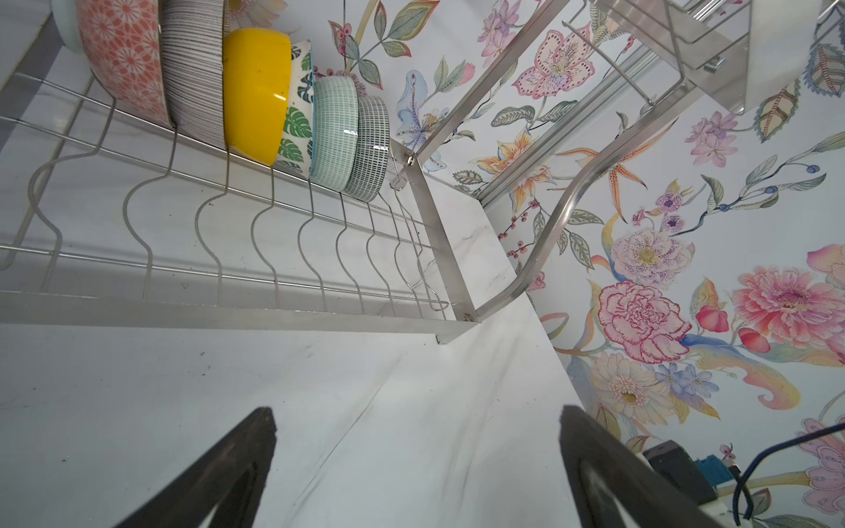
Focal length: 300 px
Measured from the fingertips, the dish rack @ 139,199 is 11 inches away.
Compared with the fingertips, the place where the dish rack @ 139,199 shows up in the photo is higher.
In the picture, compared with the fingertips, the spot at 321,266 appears higher.
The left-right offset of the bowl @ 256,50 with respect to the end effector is 5 inches left.
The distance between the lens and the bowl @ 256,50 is 9 inches.
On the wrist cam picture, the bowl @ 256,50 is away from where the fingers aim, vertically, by 5 inches up.
